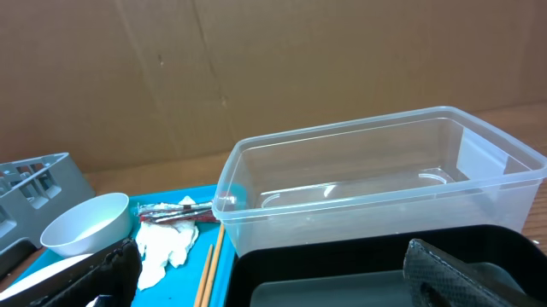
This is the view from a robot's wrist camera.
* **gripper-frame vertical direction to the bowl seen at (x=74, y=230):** down
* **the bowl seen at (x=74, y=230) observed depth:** 0.415 m
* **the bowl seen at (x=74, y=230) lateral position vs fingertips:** 0.299 m left
